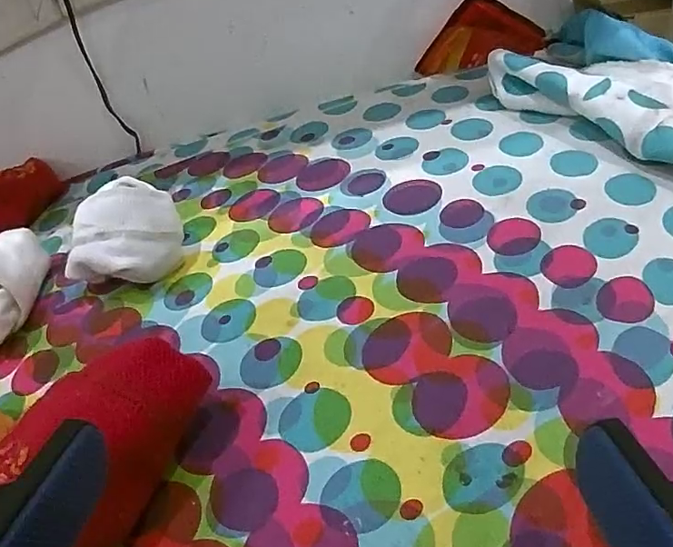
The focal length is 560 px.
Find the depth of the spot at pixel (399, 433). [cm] approx. 16.9 cm
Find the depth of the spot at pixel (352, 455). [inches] approx. 6.6 in
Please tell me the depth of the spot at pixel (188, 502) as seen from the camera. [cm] approx. 16.7 cm
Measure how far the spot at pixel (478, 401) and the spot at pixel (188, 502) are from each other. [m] approx. 0.099 m
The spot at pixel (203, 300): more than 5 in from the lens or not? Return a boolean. true
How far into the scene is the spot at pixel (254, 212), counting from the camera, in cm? approx. 28.9 cm
